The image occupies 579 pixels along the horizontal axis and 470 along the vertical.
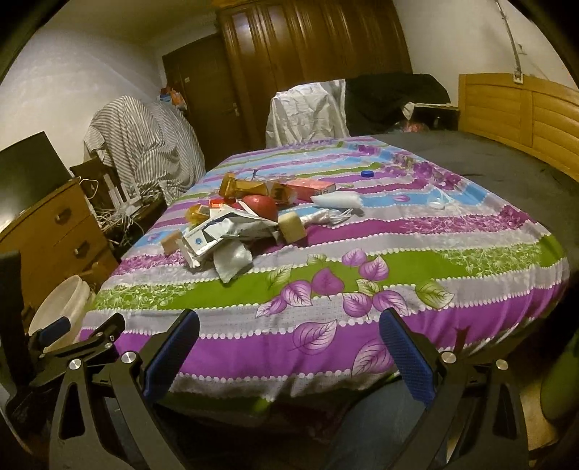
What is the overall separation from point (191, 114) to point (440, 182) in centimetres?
289.1

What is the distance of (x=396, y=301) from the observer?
0.699ft

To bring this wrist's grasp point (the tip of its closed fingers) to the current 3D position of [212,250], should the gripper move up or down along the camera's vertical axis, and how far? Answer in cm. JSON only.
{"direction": "up", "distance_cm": 3.1}

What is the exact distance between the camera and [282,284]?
26.8 cm

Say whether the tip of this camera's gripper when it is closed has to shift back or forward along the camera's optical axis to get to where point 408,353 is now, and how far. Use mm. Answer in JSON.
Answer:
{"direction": "back", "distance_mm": 54}

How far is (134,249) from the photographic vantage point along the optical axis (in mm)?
468

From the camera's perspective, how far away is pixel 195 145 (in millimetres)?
2085

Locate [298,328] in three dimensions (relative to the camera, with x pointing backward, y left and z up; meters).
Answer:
(-0.214, -0.009, -0.082)

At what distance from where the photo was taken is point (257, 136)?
2086 mm

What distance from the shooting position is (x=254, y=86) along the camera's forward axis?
179.7cm

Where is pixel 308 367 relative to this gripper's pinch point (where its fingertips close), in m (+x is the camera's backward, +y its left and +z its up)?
(-0.057, -0.017, -0.076)

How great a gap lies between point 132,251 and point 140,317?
0.935 feet

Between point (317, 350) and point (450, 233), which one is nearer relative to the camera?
point (317, 350)

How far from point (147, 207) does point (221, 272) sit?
125.2 cm

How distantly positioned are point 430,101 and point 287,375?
210.2cm

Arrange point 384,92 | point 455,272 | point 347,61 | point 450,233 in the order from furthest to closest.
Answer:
point 347,61, point 384,92, point 450,233, point 455,272

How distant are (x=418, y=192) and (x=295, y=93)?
159.9 cm

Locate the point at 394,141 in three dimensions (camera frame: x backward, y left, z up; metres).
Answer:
(-1.014, -0.580, 0.575)

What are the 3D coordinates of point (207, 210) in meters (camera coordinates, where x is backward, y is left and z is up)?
(-0.483, 0.187, 0.084)

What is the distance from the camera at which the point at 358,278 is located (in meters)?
0.25

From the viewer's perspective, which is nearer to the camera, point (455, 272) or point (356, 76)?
point (455, 272)

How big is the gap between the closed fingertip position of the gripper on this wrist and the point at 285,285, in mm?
138

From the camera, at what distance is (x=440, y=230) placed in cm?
30.6

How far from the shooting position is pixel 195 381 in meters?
0.19

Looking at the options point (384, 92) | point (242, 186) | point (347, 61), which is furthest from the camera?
point (347, 61)

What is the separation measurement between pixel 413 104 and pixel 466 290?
65.15 inches

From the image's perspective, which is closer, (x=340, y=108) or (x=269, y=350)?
(x=269, y=350)
